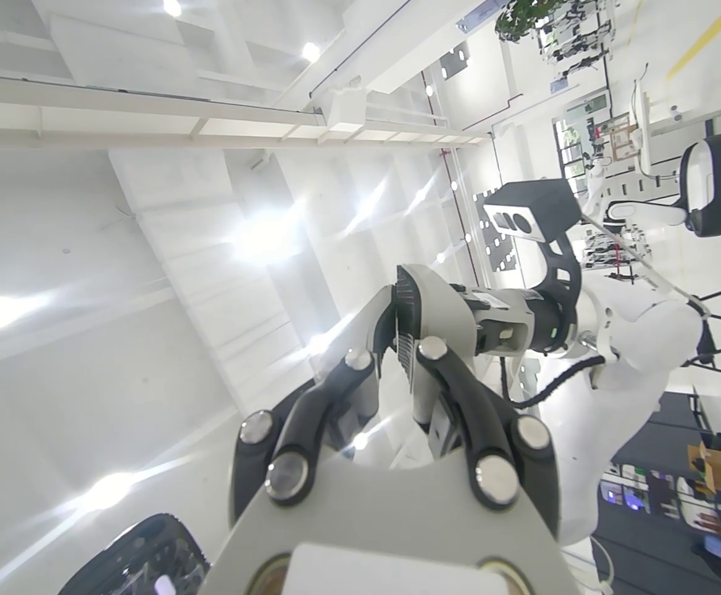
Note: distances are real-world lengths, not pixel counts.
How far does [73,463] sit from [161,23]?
4.90 meters

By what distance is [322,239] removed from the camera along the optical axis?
5327 millimetres

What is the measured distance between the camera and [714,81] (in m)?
1.73

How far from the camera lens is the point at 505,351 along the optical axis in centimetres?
21.0

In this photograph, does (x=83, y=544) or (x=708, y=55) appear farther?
(x=83, y=544)

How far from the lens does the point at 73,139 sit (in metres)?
3.03

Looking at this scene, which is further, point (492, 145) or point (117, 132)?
point (492, 145)

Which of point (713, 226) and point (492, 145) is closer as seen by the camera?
point (713, 226)

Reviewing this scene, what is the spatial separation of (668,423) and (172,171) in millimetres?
7592

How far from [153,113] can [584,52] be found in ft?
21.96

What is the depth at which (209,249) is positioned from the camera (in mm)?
4409

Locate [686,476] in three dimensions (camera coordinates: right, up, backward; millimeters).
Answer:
(4194, -2306, -3143)

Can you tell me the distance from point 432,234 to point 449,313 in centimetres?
707.8

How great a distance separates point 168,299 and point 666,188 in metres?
5.63

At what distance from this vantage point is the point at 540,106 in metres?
5.09

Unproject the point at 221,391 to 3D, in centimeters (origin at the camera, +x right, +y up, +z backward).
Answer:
(-197.3, -133.8, -438.1)

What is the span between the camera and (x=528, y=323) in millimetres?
202

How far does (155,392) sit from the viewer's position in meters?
3.91

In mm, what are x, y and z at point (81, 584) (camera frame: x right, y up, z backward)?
(-411, -427, -486)

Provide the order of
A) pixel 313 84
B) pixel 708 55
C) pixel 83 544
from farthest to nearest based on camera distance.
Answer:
1. pixel 313 84
2. pixel 83 544
3. pixel 708 55

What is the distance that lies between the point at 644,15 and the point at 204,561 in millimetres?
5675

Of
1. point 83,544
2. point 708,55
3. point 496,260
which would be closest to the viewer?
point 708,55

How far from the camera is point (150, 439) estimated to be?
152.41 inches
